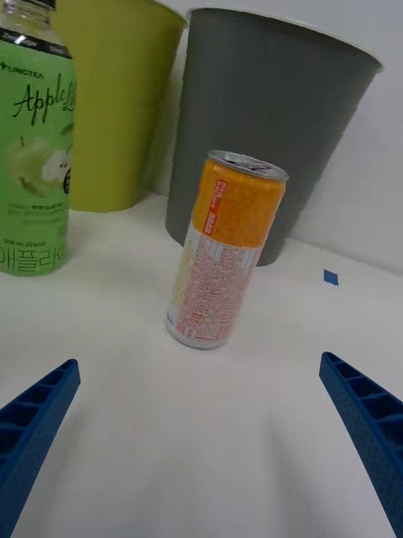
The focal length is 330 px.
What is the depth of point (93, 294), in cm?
27.0
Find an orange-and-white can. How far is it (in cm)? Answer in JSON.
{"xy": [223, 250], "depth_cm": 20.2}
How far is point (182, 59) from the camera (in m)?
0.436
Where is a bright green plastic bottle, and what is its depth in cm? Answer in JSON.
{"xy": [33, 144], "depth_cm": 21.9}
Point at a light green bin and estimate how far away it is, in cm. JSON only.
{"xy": [112, 92], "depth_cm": 34.2}
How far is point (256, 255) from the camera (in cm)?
21.4
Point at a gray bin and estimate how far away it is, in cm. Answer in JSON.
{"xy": [268, 118], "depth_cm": 29.6}
